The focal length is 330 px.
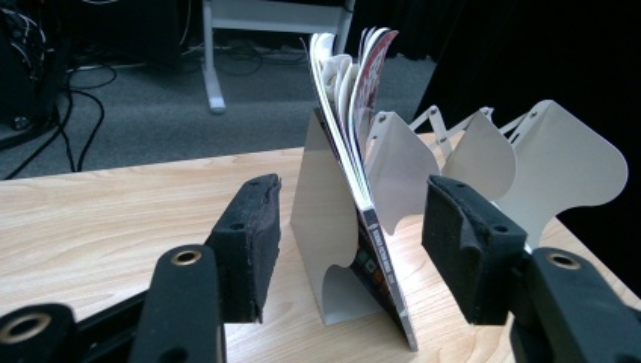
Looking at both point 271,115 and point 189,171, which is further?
point 271,115

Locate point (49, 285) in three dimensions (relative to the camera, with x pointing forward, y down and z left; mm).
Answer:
(313, 99, 261)

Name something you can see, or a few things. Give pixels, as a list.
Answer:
- magazine (356, 129)

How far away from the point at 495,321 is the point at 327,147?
0.211 m

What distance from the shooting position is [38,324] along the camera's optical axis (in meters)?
0.052

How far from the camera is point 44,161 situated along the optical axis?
3.936ft

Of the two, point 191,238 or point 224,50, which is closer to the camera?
point 191,238

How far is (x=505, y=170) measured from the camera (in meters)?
0.376

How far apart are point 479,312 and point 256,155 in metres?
0.444

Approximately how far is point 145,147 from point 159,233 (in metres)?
1.134

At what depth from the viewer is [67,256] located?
335mm

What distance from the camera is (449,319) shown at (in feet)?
1.214

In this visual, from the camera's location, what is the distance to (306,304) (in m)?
0.350

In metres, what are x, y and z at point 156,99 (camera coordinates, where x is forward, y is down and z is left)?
(1.580, -0.402, 0.795)

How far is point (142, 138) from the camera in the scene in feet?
4.536

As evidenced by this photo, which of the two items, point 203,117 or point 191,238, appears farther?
point 203,117

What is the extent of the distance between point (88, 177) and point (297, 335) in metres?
0.319

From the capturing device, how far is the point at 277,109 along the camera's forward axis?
1.715 m
